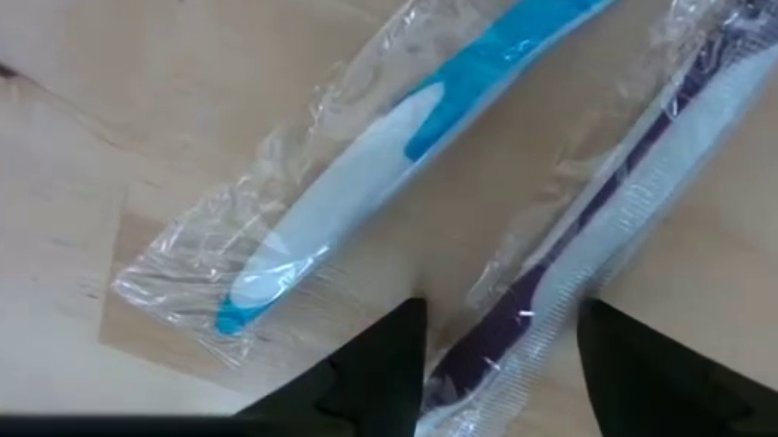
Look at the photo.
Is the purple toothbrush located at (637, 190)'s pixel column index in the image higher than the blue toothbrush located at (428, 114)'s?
yes

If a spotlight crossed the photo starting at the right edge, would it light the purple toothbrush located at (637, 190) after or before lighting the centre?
before

